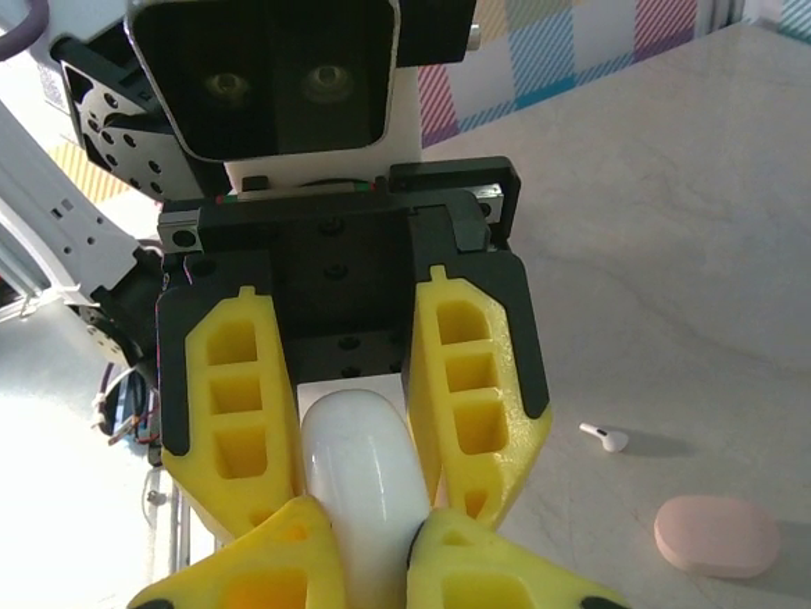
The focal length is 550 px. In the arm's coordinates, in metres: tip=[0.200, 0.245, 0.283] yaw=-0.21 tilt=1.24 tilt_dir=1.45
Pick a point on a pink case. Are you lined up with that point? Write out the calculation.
Pink case: at (717, 536)
Where the gripper would land if lowered vertically: (375, 541)
Error right in the image ≈ 0.131 m
Error up in the image ≈ 0.089 m
Image right, in the arm's axes = (cos(yaw), sin(yaw)) = (cos(-0.21), sin(-0.21)) = (0.978, -0.208)
Image up, in the arm's axes = (-sin(yaw), cos(yaw)) = (0.208, 0.978)
Move = error right · image right + error up · image up = 0.131 · (0.978, -0.208) + 0.089 · (0.208, 0.978) = (0.147, 0.060) m
New position = tip + move = (0.200, 0.245) + (0.147, 0.060) = (0.347, 0.305) m
Length of the move = √(0.147² + 0.060²) = 0.159 m
Lined up (within 0.02 m)? 0.159 ≥ 0.02, so no
